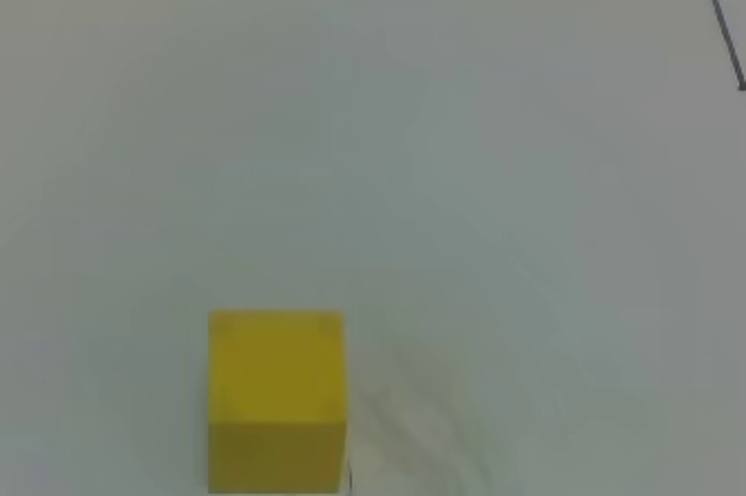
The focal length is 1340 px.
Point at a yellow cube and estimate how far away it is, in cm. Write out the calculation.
Pixel: (275, 399)
Edge pixels: (209, 404), (348, 404)
Apparent size = 348 - 209 = 139 px
True size ~ 3.9 cm
Distance = focal length * true size / apparent size = 1340 * 3.9 / 139 = 37.6 cm
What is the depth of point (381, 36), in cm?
51.2
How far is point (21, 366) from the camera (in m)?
0.421
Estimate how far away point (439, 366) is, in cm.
42.7
